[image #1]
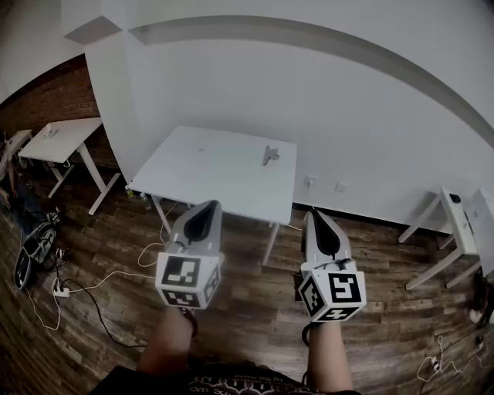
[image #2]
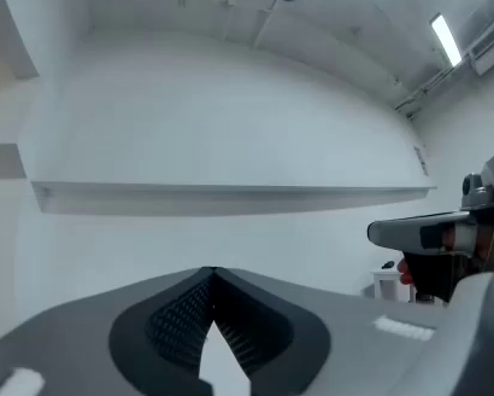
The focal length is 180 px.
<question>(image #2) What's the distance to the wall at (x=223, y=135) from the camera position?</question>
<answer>1040mm</answer>
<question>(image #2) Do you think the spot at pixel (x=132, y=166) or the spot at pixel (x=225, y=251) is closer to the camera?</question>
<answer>the spot at pixel (x=132, y=166)</answer>
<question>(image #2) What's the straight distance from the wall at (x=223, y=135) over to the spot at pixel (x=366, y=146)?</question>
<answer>1507mm</answer>
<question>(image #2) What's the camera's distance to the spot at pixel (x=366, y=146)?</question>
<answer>1683mm</answer>
